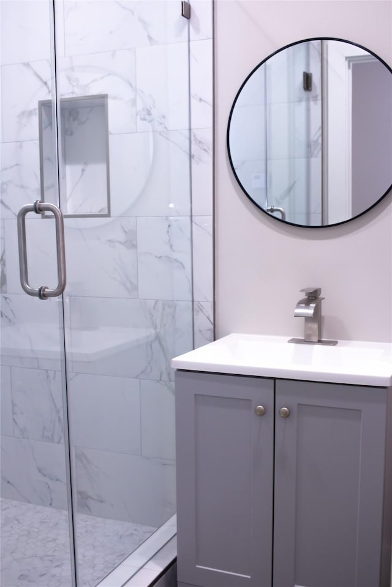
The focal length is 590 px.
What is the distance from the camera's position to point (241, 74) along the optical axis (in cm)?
216

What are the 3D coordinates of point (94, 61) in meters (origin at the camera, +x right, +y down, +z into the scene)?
(-0.28, -0.65, 1.63)

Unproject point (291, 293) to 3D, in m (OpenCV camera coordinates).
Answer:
(0.35, 0.00, 2.15)

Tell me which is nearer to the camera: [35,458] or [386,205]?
[35,458]

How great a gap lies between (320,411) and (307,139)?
965 mm

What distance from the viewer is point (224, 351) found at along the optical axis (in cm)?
201

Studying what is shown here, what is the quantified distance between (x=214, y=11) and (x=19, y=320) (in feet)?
4.74

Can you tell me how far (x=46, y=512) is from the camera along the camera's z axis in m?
1.49

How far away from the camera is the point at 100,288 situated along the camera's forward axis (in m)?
1.68

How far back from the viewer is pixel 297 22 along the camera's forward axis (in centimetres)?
205

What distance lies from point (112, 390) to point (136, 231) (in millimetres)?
520

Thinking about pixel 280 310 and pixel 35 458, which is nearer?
pixel 35 458

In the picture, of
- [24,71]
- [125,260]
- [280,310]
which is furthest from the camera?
[280,310]

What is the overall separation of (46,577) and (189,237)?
4.15ft

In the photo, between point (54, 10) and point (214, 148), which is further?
point (214, 148)

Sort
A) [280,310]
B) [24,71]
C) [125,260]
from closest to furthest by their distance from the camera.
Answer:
[24,71]
[125,260]
[280,310]

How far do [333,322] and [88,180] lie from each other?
1010mm

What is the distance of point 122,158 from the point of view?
1.80 metres

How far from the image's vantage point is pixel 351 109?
6.49 feet

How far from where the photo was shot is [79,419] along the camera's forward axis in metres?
1.59

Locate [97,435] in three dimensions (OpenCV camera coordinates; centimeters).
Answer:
(-28, 40, 167)

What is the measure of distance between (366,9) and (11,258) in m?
1.45

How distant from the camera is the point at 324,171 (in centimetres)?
204
